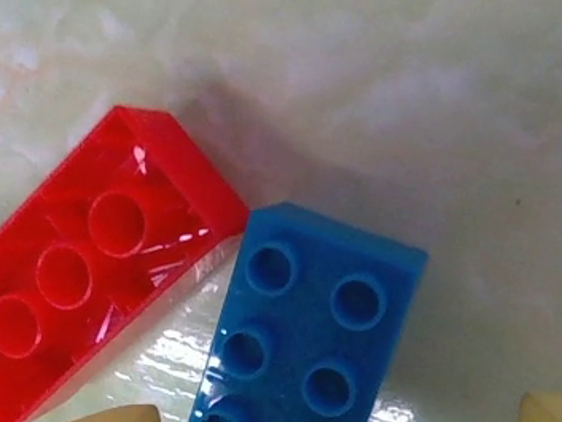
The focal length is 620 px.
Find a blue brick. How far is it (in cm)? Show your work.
Position in the image: (320, 289)
Edge pixels: (208, 361), (366, 416)
Size in the image = sqrt((366 - 208)^2 + (416 - 361)^2) = 167 px
True size ≈ 2.9 cm
Depth = focal length * true size / size in the image = 620 * 2.9 / 167 = 10.8 cm
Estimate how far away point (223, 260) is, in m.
0.13
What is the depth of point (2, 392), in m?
0.12
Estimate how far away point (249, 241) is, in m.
0.11
